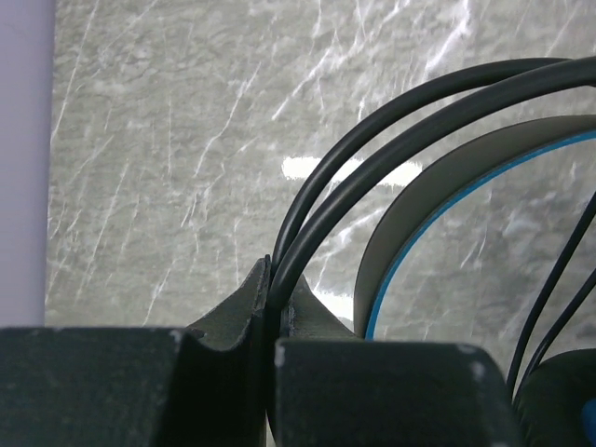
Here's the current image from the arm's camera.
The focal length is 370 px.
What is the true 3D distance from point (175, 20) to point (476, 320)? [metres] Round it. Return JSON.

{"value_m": 0.41}

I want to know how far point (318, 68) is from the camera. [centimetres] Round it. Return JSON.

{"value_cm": 33}

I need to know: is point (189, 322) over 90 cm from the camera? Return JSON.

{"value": false}

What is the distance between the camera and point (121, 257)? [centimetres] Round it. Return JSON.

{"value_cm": 43}

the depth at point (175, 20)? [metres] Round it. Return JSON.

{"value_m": 0.38}

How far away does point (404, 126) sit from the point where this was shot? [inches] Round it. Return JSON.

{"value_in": 12}

